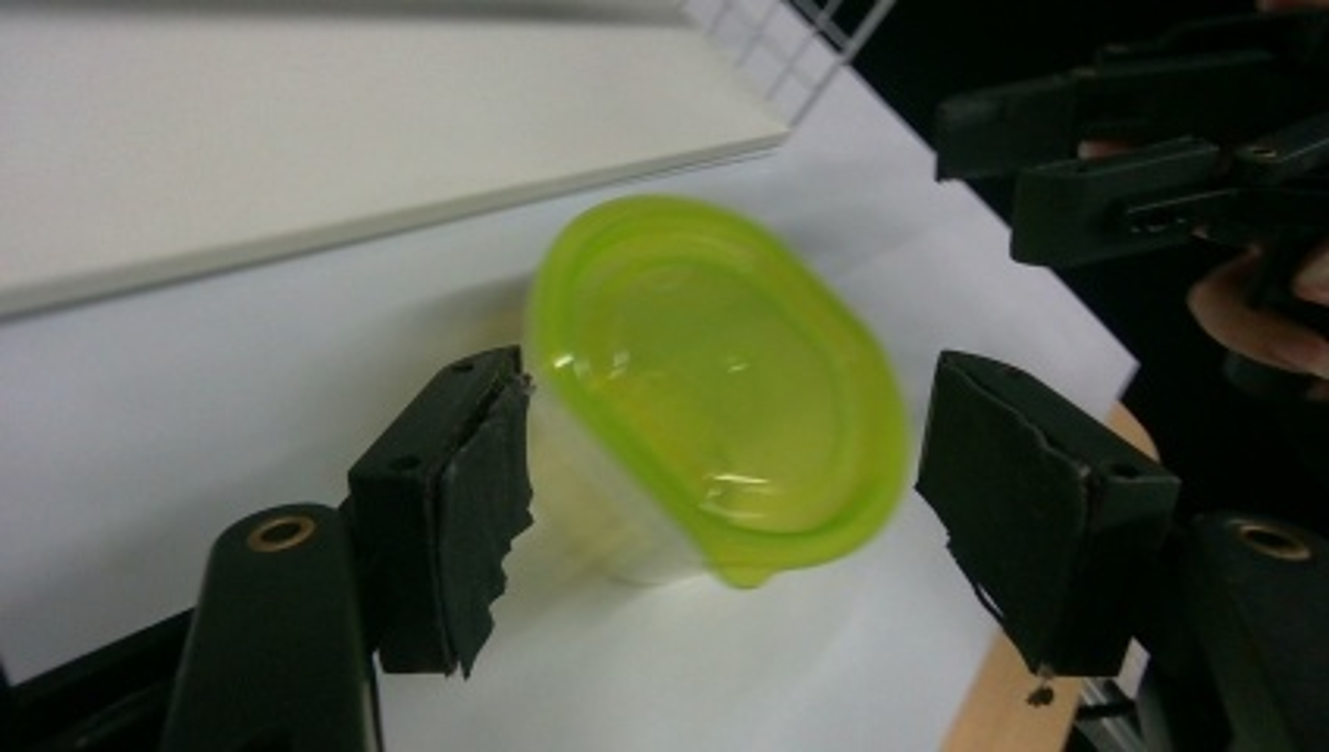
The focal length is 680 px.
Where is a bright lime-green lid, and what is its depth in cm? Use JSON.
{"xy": [706, 358], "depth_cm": 17.1}
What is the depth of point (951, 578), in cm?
25.4
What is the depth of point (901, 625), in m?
0.23
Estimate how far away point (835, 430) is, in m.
0.18
